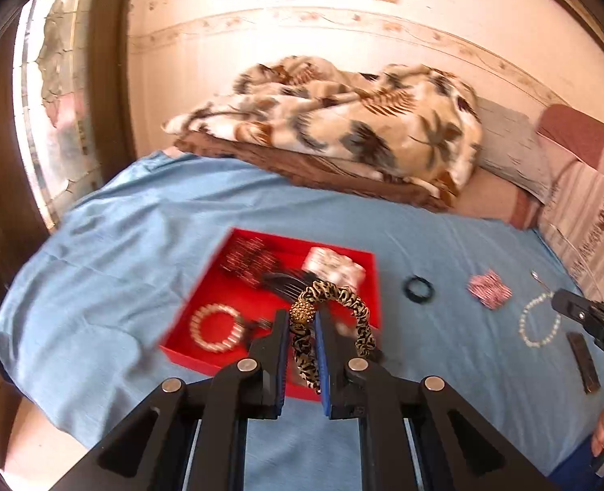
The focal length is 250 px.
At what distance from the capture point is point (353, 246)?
45.1cm

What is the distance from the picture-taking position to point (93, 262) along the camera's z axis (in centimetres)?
33.4

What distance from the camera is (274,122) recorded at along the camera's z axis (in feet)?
1.90

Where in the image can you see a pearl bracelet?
(215,329)

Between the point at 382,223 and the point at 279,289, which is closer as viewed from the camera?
the point at 279,289

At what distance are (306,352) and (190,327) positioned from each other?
218 millimetres

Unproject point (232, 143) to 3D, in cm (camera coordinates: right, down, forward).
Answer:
(-20.9, -30.8, 67.9)

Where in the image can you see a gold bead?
[303, 312]

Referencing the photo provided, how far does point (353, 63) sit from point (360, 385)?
0.95 metres

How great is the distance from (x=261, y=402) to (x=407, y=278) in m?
0.38

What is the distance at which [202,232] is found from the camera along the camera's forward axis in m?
0.44

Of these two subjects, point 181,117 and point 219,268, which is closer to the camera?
point 219,268

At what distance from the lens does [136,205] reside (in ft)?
1.58

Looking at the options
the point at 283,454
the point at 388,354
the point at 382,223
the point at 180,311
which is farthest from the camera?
the point at 382,223

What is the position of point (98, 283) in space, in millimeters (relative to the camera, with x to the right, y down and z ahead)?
(-336, 60, 302)

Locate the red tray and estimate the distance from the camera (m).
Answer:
(207, 288), 0.325 m

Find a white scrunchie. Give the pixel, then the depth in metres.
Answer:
(335, 264), 0.359 metres

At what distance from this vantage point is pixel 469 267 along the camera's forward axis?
16.93 inches

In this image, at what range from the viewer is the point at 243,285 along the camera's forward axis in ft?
1.13

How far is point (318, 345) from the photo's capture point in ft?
0.30

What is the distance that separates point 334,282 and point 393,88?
2.156 feet
